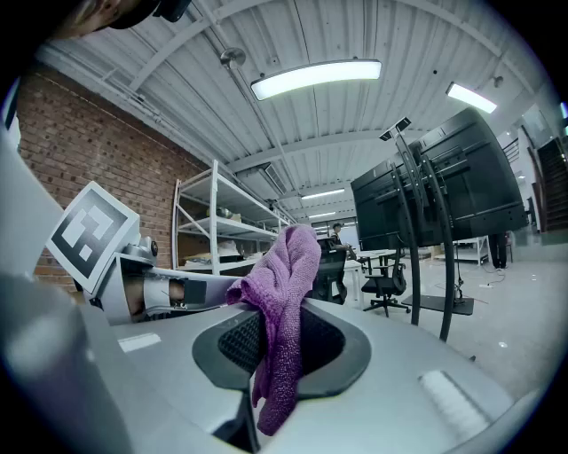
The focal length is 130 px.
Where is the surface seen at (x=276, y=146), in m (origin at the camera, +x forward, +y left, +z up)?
(2.122, 0.135, 1.412)

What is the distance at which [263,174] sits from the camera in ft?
8.240

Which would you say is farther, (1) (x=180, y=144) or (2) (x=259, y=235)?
(2) (x=259, y=235)

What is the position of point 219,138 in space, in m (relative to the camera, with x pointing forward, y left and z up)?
(1.774, 1.019, 1.411)

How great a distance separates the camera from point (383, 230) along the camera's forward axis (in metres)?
0.898

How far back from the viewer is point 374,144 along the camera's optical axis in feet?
6.893

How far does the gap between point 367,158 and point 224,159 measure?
10.036ft

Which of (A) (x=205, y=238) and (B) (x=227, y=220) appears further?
(A) (x=205, y=238)

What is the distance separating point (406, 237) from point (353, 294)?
2.143m

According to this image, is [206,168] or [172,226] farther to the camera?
[206,168]

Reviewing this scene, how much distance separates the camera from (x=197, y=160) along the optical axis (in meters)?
1.617

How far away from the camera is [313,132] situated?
74.55 inches

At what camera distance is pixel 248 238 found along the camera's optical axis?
8.471ft

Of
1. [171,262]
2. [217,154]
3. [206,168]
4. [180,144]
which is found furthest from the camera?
[217,154]

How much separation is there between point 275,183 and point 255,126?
135.7 cm

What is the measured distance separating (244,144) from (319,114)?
1286 mm

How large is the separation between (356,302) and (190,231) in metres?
2.739

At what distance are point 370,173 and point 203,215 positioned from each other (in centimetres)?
191.6

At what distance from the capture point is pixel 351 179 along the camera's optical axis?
3.594 meters

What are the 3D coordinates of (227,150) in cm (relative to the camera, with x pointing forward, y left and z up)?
(205.8, 98.9, 136.1)

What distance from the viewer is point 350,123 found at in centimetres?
169.2

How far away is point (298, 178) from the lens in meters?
3.389

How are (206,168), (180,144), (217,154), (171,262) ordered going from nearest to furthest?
(171,262)
(180,144)
(206,168)
(217,154)
